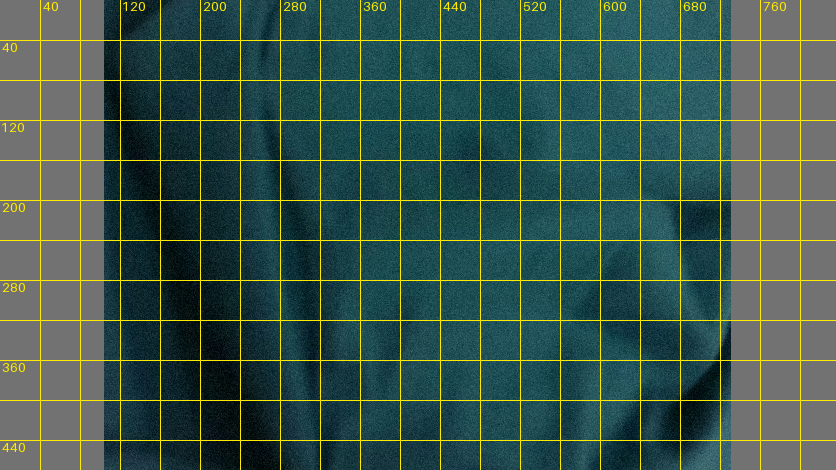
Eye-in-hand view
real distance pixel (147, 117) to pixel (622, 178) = 218mm
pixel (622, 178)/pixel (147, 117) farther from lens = pixel (622, 178)
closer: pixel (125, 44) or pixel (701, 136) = pixel (125, 44)
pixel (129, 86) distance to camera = 202mm
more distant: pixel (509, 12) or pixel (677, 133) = pixel (677, 133)
